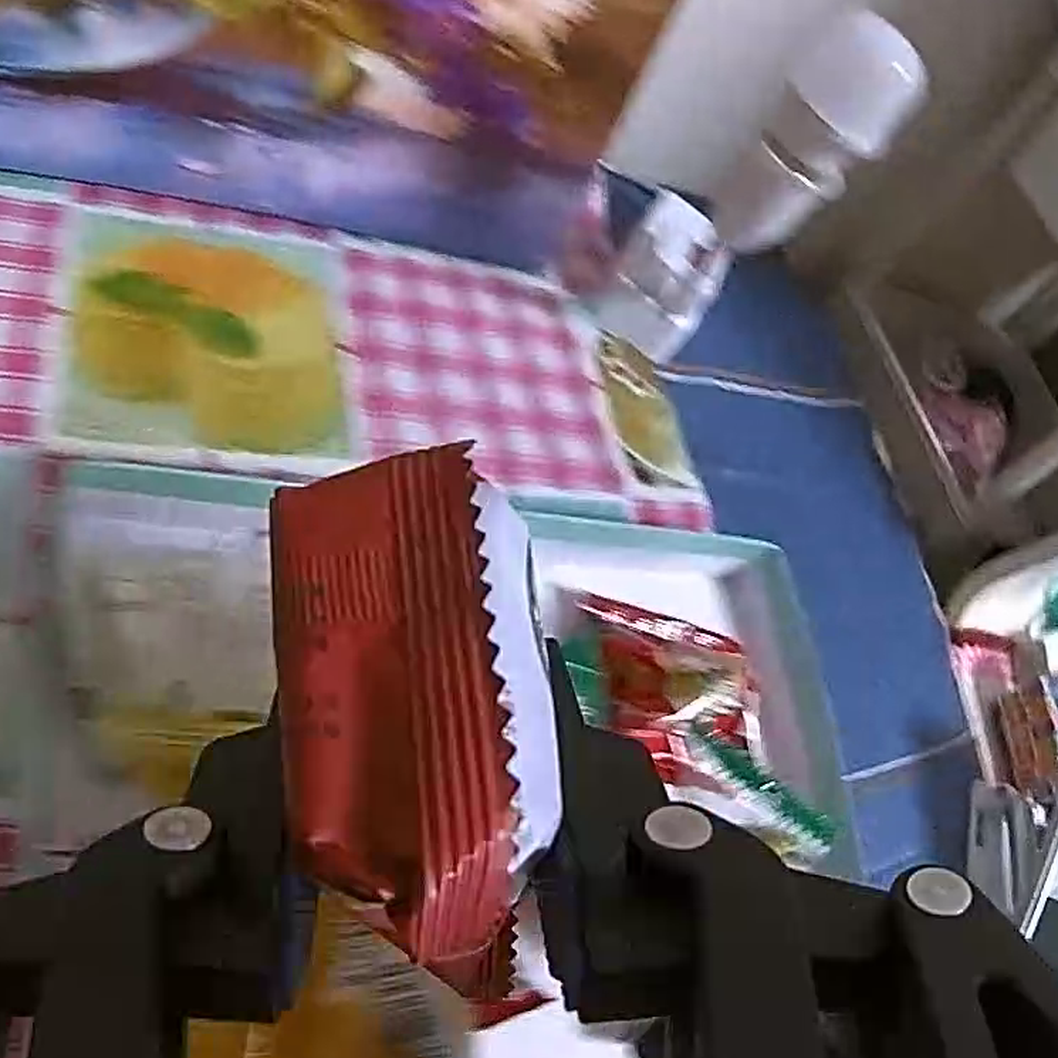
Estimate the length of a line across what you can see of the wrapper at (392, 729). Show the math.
Real size ≈ 2.6 cm
Edges: (282, 740), (551, 715)
Apparent size = √((551 - 282)² + (740 - 715)²) = 270 px
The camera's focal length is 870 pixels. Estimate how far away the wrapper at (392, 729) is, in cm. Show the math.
Distance from the camera = focal length × real size / apparent size = 870 × 2.6 / 270 = 8.4 cm
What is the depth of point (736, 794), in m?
0.27
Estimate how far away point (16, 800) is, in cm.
21.8
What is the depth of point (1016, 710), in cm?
41.6
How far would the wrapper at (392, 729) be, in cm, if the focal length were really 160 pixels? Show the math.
Distance from the camera = focal length × real size / apparent size = 160 × 2.6 / 270 = 1.5 cm
